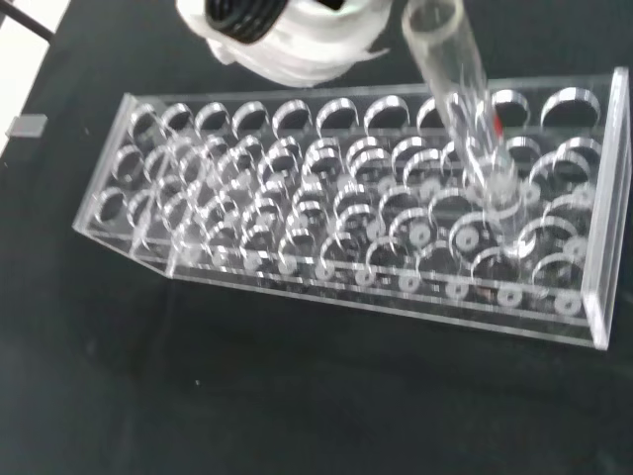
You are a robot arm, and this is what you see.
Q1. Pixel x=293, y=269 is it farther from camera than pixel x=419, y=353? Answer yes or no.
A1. Yes

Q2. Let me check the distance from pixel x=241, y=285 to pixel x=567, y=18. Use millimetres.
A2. 223 mm or so.

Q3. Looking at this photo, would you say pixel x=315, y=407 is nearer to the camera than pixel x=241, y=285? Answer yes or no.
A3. Yes

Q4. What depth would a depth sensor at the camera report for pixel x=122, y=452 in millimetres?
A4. Pixel x=122, y=452 sits about 338 mm away.

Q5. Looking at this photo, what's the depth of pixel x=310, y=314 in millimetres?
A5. Close to 317 mm.

